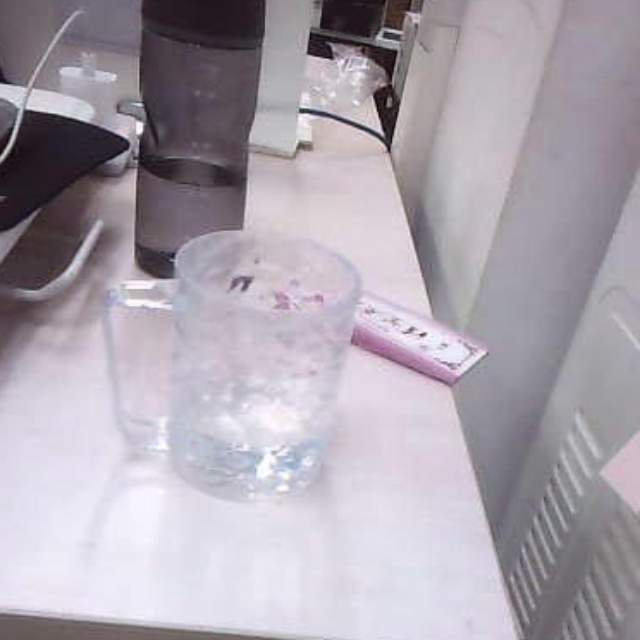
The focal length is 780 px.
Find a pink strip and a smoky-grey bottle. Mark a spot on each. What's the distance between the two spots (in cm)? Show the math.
Pink strip: pixel (412, 339), depth ~ 48.3 cm
Smoky-grey bottle: pixel (198, 128), depth ~ 46.6 cm
Difference across the image ~ 17.9 cm
Depth difference = 48.3 - 46.6 = 1.7 cm
Total distance = sqrt(difference across the image**2 + depth difference**2) = sqrt(17.9**2 + 1.7**2) = 18.0 cm
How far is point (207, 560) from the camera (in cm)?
31.5
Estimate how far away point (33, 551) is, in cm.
30.5
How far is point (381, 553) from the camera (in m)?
0.335
